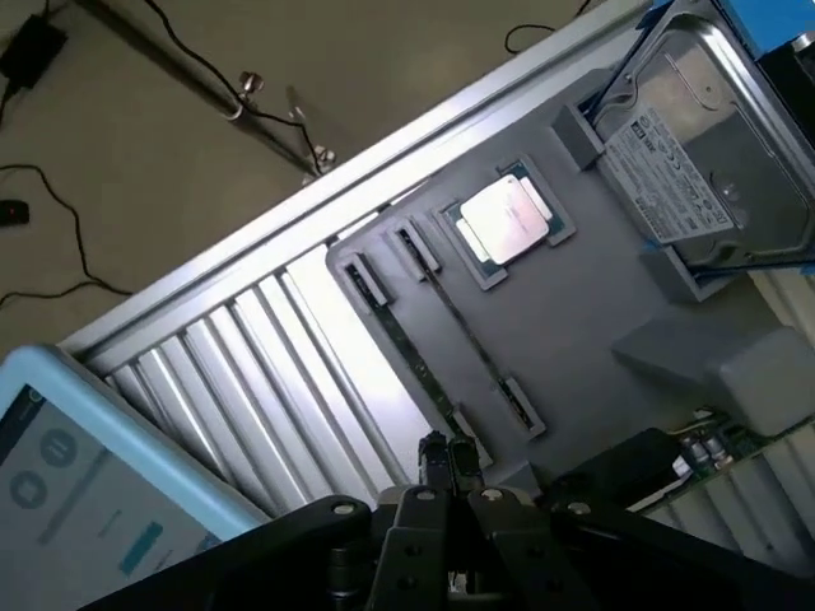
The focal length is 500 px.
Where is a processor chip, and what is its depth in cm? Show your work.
Pixel: (507, 220)
Edges: (485, 188), (525, 250)
Span in pixels = sqrt((525 - 485)^2 + (250 - 188)^2) = 74 px
Physical span ≈ 4.2 cm
Depth = focal length * physical span / span in pixels = 500 * 4.2 / 74 = 28.4 cm
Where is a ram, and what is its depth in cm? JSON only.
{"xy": [410, 358], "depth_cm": 30.9}
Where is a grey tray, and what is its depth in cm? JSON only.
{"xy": [599, 307], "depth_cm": 29.5}
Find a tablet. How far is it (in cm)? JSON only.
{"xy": [77, 495], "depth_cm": 30.2}
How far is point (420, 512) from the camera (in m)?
0.101
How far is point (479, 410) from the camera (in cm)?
30.3
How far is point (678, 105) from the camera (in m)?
0.183
